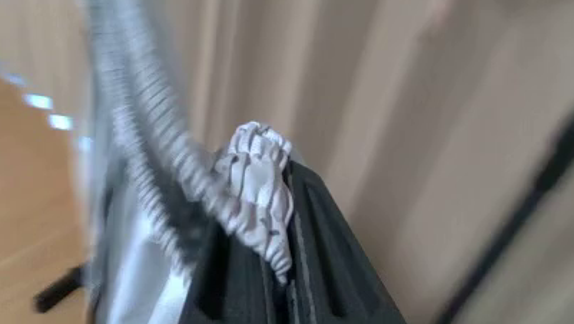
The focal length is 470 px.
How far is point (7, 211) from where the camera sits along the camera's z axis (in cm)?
121.4

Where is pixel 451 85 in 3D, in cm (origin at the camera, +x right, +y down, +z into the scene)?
(25.1, -11.7, 76.1)

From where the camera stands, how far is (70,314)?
1.017m

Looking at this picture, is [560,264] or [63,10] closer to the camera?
[560,264]

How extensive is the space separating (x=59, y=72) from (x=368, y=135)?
892mm

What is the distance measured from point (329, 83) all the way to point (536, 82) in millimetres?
316

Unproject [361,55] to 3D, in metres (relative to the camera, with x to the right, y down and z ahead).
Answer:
(0.120, -0.174, 0.798)

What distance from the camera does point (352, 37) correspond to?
79.1 centimetres

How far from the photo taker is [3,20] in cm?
129.0

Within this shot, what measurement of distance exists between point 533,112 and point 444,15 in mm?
191

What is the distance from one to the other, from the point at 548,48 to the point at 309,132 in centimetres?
41.2

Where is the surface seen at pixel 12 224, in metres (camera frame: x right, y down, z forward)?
(-0.742, 0.167, 1.181)

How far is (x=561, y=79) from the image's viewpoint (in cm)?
68.2

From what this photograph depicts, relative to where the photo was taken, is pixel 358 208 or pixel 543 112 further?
pixel 358 208

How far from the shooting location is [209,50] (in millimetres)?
976

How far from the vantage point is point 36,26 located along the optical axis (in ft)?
3.959

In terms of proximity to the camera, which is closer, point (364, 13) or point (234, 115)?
point (364, 13)

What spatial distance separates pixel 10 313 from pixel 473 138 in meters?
1.023

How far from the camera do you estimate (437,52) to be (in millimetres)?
756

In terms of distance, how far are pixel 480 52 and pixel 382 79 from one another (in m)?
0.157

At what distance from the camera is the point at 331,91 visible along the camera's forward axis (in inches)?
33.96
